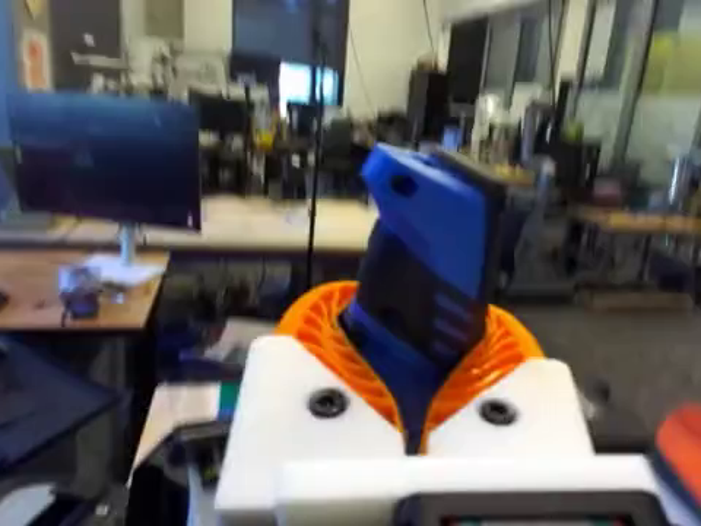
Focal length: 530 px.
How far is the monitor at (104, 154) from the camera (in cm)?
174.1
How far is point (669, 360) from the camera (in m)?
3.349
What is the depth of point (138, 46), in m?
3.925
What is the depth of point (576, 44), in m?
4.844
